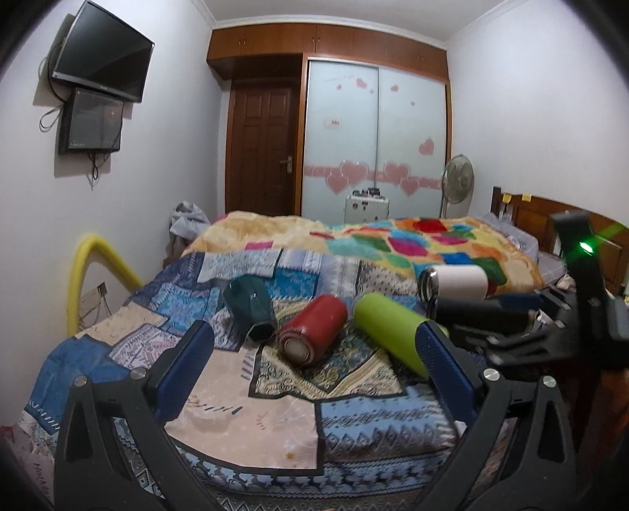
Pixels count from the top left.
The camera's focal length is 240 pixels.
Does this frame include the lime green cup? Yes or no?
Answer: Yes.
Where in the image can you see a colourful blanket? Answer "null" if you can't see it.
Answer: (393, 244)
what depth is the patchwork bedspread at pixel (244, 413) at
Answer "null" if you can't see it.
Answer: Approximately 0.6 ft.
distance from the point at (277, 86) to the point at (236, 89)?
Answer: Approximately 1.7 ft.
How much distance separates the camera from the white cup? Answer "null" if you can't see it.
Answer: Approximately 1.3 ft.
